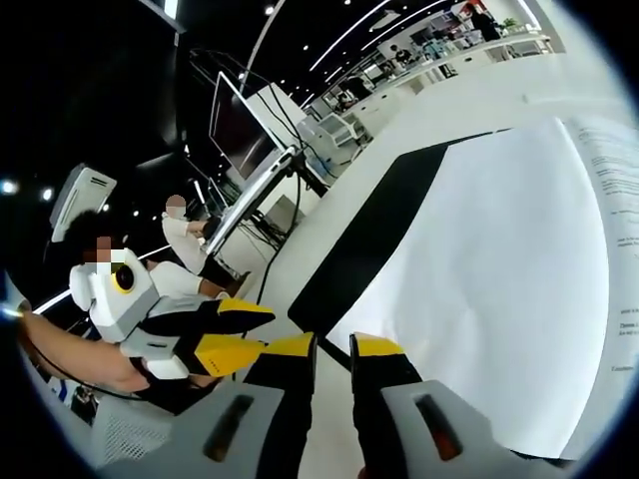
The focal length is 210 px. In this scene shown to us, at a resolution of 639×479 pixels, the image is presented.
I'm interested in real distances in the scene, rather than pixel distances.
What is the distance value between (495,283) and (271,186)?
0.43m

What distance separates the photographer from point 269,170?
1.211ft

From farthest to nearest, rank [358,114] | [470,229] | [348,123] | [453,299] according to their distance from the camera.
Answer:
1. [348,123]
2. [358,114]
3. [470,229]
4. [453,299]

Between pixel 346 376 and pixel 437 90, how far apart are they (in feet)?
2.83

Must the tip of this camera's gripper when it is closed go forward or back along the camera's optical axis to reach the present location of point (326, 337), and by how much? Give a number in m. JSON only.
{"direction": "forward", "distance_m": 0.052}

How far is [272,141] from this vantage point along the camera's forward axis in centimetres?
37.2

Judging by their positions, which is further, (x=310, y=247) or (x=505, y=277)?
(x=310, y=247)

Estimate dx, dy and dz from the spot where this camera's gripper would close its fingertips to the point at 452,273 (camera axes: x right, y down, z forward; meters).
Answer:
(0.084, -0.041, 0.003)

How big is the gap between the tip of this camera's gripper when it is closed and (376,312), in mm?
48

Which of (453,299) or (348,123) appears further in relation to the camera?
(348,123)

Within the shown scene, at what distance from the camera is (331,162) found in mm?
3524

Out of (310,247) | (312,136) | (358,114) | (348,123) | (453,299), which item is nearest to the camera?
(453,299)

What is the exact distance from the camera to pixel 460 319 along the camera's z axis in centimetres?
10.2

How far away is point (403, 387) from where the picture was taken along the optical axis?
0.06 metres

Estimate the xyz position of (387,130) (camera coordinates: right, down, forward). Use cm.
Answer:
(17.7, -33.8, 54.2)

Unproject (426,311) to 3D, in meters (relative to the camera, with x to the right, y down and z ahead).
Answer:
(0.066, 0.045, 0.125)

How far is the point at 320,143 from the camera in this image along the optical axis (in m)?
3.31

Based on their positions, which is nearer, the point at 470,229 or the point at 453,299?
the point at 453,299

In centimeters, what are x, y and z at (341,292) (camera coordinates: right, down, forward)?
(1.4, 4.9, 20.8)

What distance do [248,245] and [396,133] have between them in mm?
1612

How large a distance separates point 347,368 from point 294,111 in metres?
4.82

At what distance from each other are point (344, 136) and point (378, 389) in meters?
3.23

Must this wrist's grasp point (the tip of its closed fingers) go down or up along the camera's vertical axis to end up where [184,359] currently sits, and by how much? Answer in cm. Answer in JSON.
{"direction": "down", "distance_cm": 2.0}

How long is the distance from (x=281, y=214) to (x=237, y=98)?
68.92 inches

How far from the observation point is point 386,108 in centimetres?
201.3

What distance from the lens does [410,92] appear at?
6.333 ft

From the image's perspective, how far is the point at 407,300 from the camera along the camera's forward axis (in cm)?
14.4
